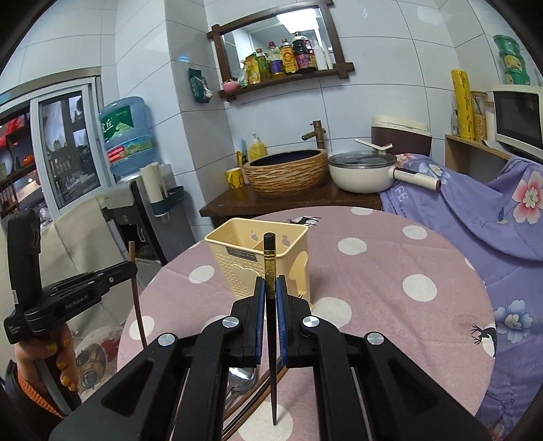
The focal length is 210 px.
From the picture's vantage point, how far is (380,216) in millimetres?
561

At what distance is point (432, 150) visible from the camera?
84.8 centimetres

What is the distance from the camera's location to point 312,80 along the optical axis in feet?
2.959

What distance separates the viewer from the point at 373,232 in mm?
493

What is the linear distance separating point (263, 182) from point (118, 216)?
790 mm

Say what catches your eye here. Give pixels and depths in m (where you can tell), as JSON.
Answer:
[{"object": "cream plastic utensil holder", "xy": [258, 254]}, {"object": "metal spoon", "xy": [239, 387], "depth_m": 0.225}]

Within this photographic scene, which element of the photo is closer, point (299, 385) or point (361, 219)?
point (299, 385)

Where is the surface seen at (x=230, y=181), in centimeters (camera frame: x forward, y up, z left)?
(115.6, 26.6, 23.4)

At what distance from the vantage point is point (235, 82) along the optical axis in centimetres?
95.0

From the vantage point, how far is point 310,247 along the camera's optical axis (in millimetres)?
503

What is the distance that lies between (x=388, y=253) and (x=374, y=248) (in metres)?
0.037

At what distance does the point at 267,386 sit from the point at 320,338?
0.236m

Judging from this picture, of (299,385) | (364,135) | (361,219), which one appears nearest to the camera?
(299,385)

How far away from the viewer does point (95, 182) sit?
0.849 meters

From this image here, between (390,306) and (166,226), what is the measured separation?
99.7cm

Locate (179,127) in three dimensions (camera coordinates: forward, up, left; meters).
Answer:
(0.846, 0.486, 0.443)

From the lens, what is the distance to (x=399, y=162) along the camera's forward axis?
66.4 cm

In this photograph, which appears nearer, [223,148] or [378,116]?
[378,116]
